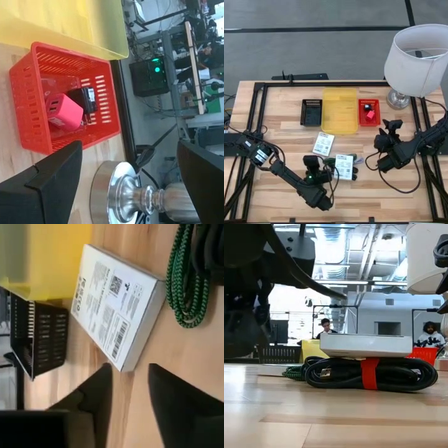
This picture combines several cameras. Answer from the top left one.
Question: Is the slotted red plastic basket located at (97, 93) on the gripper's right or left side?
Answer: Left.

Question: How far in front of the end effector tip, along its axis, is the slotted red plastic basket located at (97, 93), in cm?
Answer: 21.3 cm.

